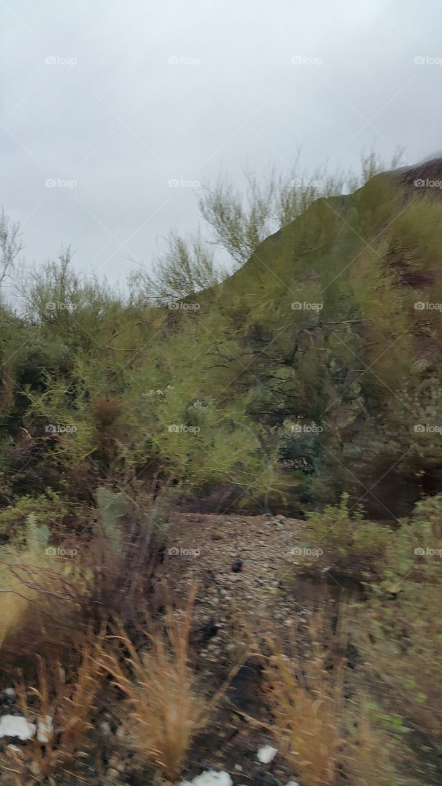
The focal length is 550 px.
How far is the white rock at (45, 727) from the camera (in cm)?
278.9
